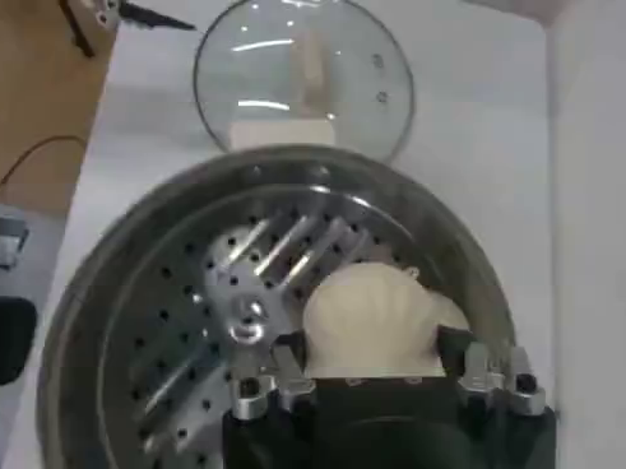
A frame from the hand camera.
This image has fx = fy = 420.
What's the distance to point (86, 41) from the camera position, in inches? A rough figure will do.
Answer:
Maybe 51 in.
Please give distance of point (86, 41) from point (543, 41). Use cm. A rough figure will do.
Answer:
About 126 cm.
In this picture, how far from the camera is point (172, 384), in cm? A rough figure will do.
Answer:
About 32 cm.
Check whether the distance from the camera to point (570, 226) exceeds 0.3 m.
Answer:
yes
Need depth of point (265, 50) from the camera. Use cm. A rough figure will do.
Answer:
Close to 57 cm.
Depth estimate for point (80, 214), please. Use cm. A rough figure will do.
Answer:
The depth is 50 cm.
